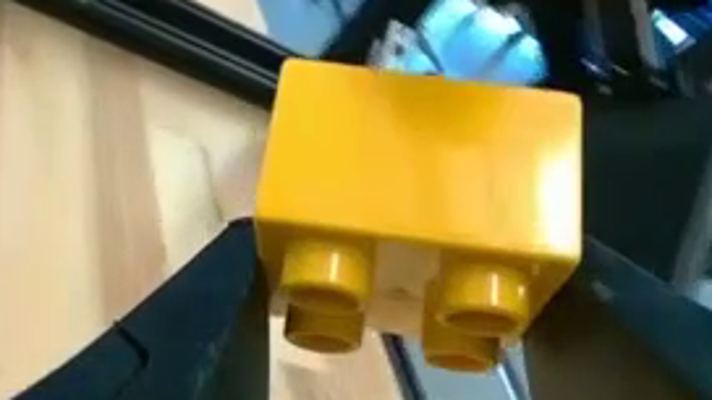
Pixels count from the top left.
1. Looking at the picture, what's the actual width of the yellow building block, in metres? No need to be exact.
Around 0.03 meters
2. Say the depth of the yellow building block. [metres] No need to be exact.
Around 0.09 meters
